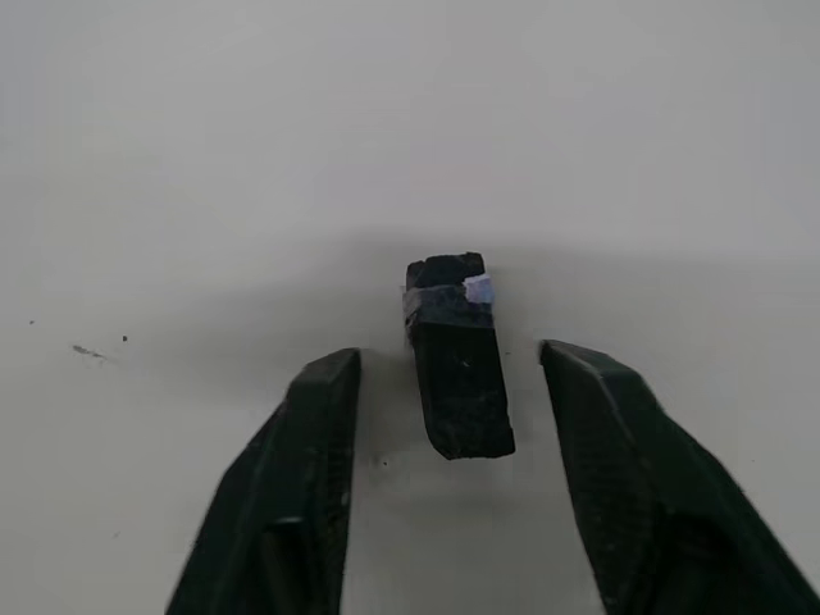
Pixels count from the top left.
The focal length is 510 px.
grip width for the small black block at (456,370) (mm) = 15
true length of the small black block at (456,370) (mm) = 39
measured depth of the small black block at (456,370) (mm) = 94
